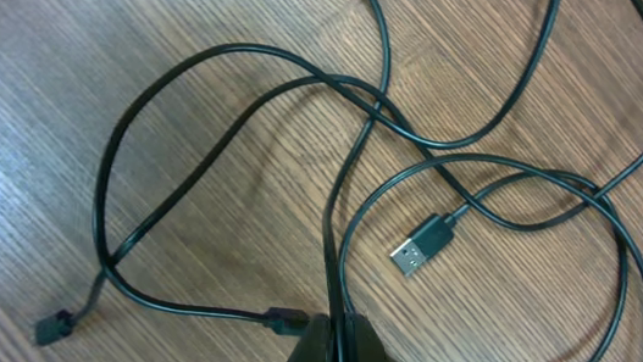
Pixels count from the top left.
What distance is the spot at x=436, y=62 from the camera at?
around 18.7 cm
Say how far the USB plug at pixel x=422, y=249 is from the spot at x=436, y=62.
around 8.9 cm
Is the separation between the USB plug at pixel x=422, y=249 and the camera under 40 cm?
yes
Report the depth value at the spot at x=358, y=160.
around 18.3 cm
